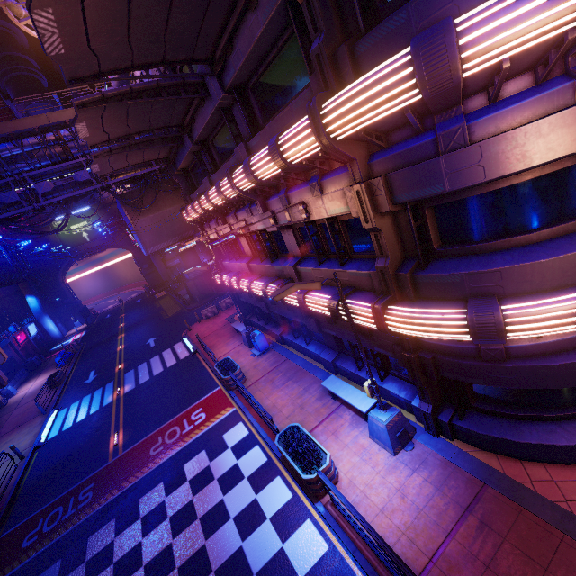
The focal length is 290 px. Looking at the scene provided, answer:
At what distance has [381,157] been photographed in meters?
6.05

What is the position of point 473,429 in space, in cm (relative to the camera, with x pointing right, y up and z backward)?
(500, -381, -774)

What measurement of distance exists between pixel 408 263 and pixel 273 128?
5.40m

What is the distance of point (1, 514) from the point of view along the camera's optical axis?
1306 centimetres

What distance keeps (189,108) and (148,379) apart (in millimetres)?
17571

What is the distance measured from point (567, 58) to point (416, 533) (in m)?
9.68

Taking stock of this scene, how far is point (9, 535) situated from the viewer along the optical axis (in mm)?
11969

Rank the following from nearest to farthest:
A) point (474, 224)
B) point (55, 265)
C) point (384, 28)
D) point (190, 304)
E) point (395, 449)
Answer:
point (384, 28) < point (474, 224) < point (395, 449) < point (190, 304) < point (55, 265)

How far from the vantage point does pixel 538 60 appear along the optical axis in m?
4.41

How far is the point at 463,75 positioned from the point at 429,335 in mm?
4742

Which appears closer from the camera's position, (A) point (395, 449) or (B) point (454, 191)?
(B) point (454, 191)

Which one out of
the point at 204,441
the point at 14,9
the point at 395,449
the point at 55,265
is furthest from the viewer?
the point at 55,265

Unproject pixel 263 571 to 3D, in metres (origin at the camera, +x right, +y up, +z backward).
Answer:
(-0.64, -7.28, -7.40)

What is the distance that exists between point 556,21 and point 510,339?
18.1 ft

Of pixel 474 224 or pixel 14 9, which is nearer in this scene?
pixel 474 224

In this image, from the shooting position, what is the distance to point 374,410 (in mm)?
9062

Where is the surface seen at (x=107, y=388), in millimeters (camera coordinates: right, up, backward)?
(-13824, -7687, -22062)

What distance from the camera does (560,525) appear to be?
19.5 ft

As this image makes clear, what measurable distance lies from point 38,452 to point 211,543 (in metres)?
15.6

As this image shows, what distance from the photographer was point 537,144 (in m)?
4.57

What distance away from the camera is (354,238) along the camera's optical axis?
8.88 m

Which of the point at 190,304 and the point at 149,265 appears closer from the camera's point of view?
the point at 190,304

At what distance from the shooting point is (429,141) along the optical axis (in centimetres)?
534
